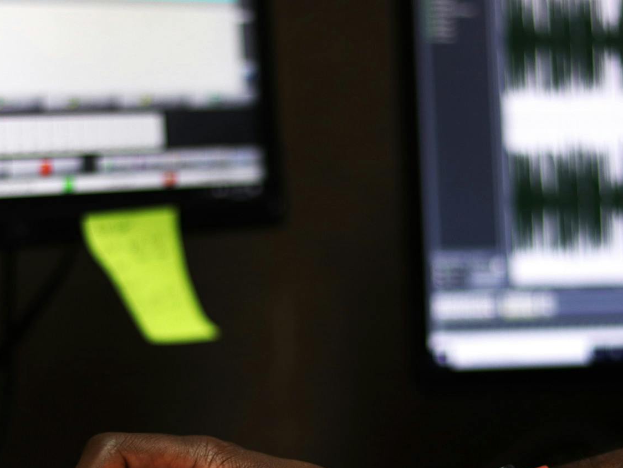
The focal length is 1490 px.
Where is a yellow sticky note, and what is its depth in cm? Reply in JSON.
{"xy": [149, 272], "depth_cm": 70.9}
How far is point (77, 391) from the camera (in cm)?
81.3
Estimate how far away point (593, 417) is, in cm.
81.6
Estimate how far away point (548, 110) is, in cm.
72.5
